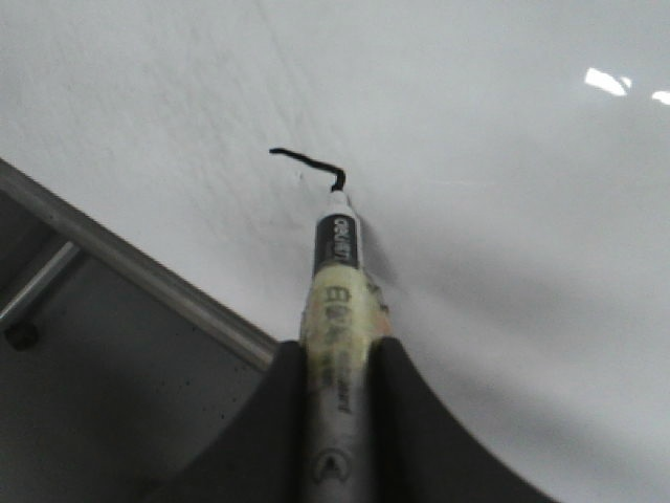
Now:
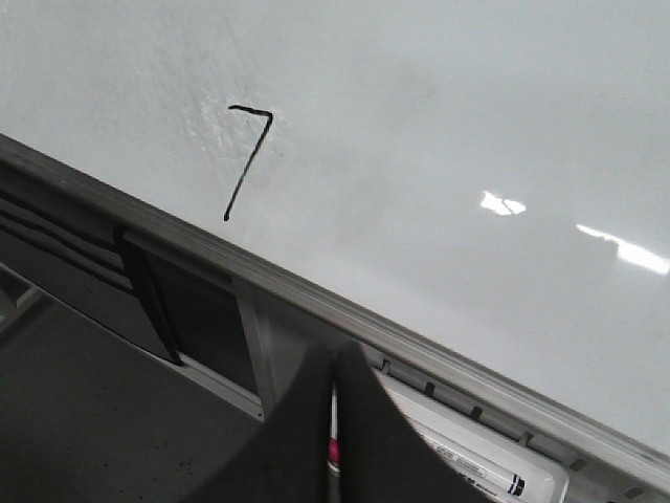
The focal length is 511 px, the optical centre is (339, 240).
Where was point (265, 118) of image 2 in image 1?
[331, 177]
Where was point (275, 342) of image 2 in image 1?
hidden
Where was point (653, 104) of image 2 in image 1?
out of view
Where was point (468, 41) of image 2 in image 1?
out of view
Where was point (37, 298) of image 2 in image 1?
hidden
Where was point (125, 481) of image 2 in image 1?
[202, 401]
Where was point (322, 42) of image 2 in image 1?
[443, 52]
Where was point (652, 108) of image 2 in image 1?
out of view
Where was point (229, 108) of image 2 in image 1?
[271, 152]
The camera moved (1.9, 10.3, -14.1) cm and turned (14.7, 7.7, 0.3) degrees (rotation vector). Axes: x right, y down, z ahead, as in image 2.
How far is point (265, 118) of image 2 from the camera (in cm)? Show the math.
Match in image 1: (331, 177)
Lens distortion: small
Without the rotation = (331, 177) rotated by (-14.7, -7.7, -0.3) degrees = (261, 309)
Disparity in y = 309 − 118 = 191 px
Pixels from centre = 309 − 240 = 69 px
Depth = (focal length × move down − pixels from centre × move ahead) / disparity = (511 × 10.3 − 69 × (-14.1)) / 191 = (5263.3 − (-972.9)) / 191 = 6236.2 / 191 = 32.7 cm
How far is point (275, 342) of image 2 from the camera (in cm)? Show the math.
Match in image 1: hidden, so can't triangulate
Estimated depth ≈ 51.1 cm
